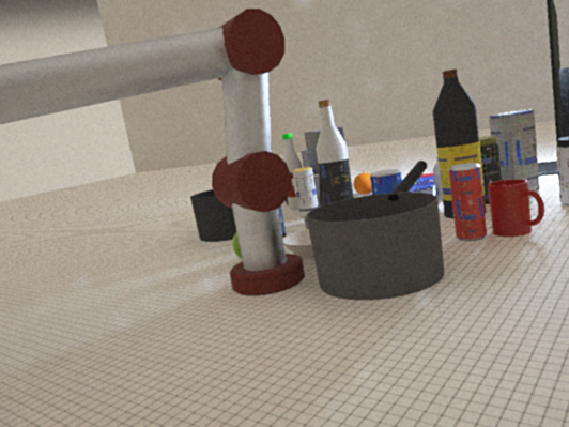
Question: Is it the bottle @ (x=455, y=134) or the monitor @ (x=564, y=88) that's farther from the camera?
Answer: The monitor

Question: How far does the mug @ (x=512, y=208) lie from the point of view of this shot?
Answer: 33.8 inches

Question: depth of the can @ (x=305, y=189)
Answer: 52.7 inches

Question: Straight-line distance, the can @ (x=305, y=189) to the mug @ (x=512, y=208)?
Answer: 23.2 inches

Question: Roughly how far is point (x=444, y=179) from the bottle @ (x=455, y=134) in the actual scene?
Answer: 3.9 inches

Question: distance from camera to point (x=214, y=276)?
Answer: 37.1 inches

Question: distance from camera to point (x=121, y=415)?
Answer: 19.7 inches

